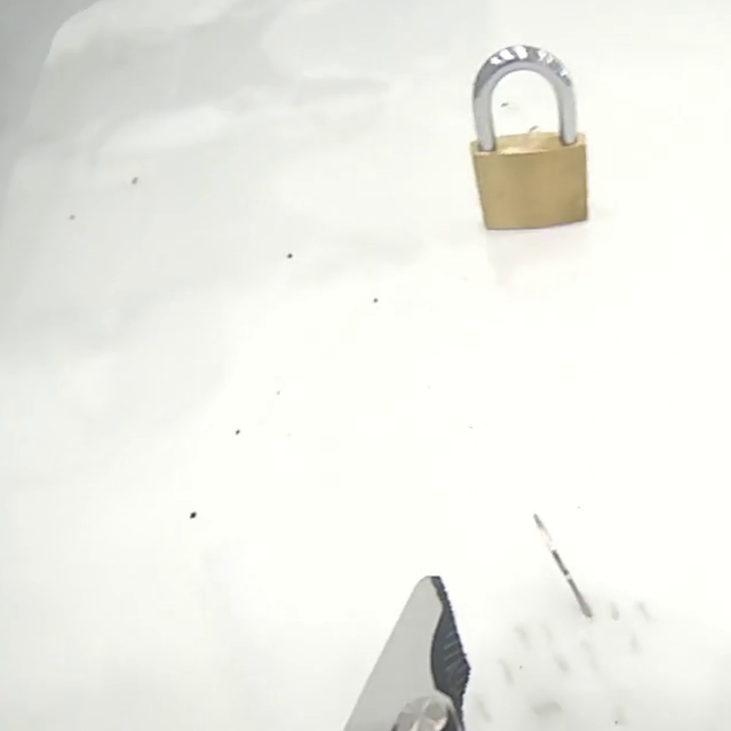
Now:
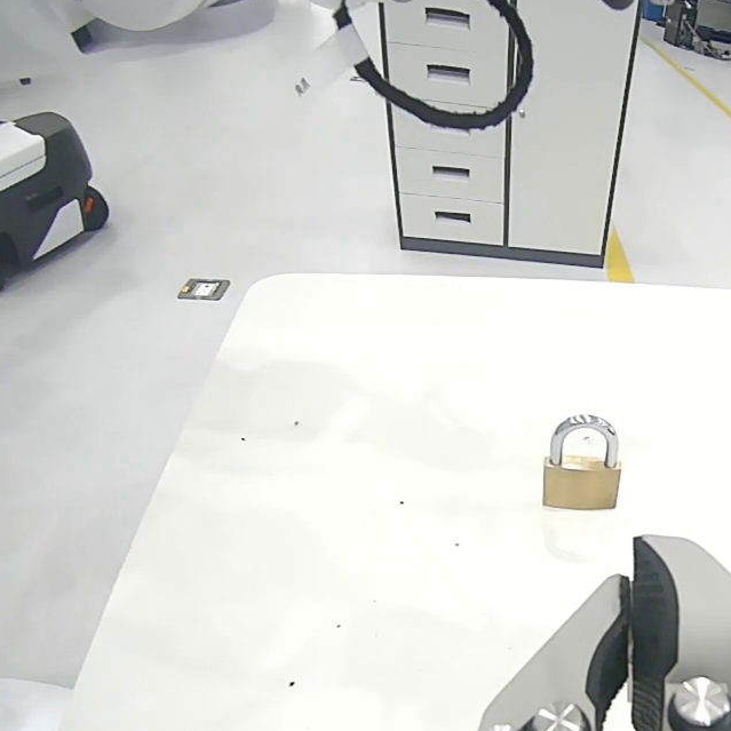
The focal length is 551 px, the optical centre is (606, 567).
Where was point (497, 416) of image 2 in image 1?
[406, 118]
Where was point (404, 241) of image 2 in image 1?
out of view
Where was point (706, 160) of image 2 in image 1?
out of view
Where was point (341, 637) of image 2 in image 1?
[243, 448]
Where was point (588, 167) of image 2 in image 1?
out of view
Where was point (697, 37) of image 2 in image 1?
out of view
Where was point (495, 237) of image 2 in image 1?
out of view
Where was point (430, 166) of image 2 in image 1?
out of view
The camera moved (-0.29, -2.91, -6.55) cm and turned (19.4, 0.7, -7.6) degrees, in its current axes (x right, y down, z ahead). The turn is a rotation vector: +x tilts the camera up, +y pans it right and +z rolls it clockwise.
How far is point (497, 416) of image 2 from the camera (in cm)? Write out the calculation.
Match in image 1: (406, 118)
Lens distortion: too large to triangulate
Depth by eye ≈ 38.5 cm
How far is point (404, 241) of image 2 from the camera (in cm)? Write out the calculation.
Match in image 1: out of view, so can't triangulate
Depth by eye ≈ 196.5 cm
